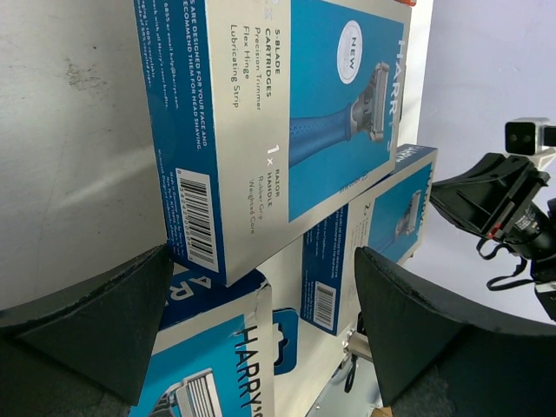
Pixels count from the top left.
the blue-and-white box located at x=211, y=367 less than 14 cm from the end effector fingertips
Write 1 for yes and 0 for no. 1
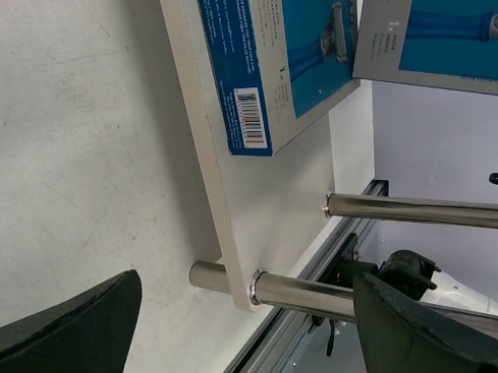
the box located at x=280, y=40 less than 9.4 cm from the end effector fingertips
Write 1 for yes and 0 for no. 0
